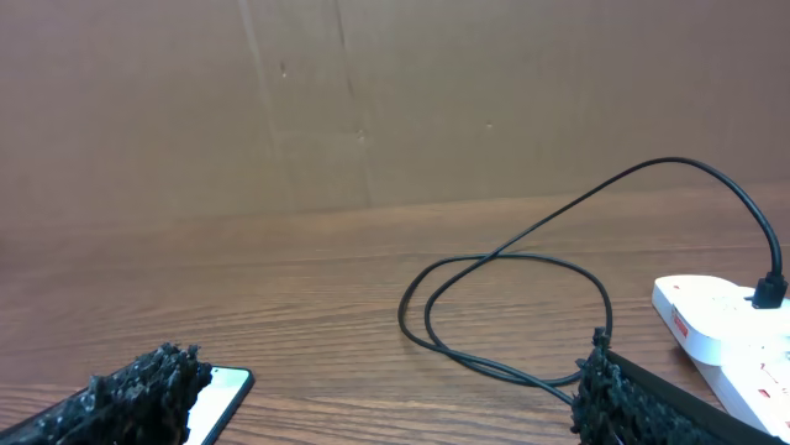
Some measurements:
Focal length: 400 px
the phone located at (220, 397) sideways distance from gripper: 14 cm left
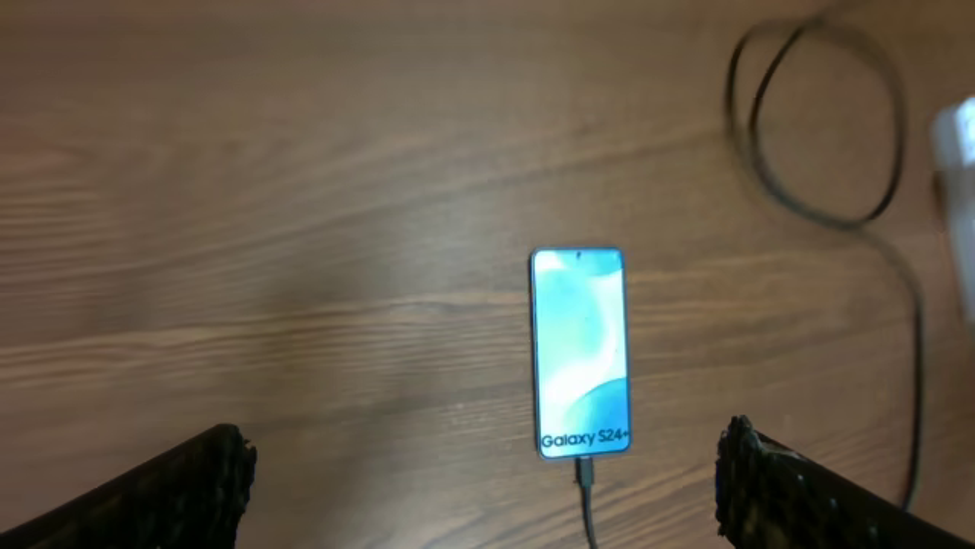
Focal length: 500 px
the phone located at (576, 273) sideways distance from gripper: 7 cm right
